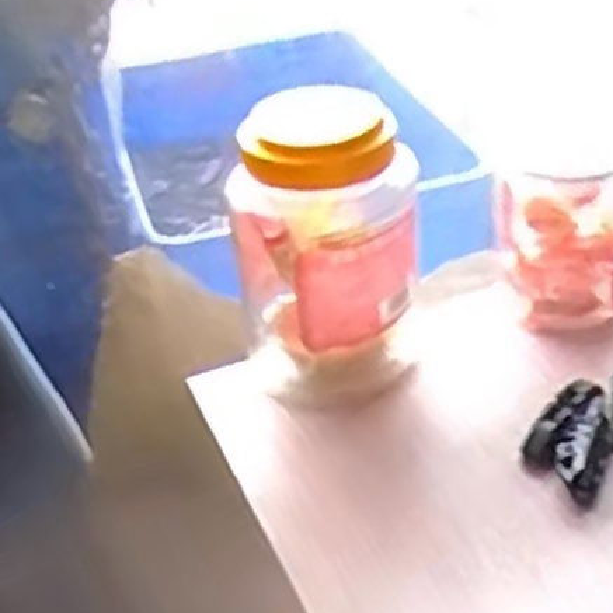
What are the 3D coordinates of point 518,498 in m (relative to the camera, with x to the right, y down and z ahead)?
(0.116, 0.105, 0.595)

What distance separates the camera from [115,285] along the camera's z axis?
100.9cm

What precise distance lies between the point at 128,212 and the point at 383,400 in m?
0.584

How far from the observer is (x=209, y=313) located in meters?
1.015

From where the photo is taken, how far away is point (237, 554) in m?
1.164

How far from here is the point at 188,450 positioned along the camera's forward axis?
109.6cm

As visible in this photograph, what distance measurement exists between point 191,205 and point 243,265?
0.931 meters

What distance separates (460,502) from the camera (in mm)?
602

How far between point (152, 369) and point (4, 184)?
0.219 meters

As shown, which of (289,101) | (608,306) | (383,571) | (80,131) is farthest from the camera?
(80,131)

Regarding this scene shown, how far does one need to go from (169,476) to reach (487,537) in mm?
598

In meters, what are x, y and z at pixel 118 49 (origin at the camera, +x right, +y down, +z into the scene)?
(-0.280, -0.382, 1.702)

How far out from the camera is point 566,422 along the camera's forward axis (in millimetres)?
610

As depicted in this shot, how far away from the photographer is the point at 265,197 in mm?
676

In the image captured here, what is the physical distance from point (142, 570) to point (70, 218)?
39.2cm

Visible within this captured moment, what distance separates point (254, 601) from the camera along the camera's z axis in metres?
1.186

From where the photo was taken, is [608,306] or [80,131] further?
[80,131]

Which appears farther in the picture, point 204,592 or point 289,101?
point 204,592

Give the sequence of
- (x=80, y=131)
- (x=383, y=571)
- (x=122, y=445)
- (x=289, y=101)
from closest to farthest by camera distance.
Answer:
(x=383, y=571)
(x=289, y=101)
(x=80, y=131)
(x=122, y=445)

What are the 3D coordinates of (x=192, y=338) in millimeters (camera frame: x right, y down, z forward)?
(-104, 30, 1025)

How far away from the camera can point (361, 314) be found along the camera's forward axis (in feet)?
2.118

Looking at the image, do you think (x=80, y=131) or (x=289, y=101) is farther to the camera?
(x=80, y=131)

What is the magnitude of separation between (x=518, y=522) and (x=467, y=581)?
0.054 metres
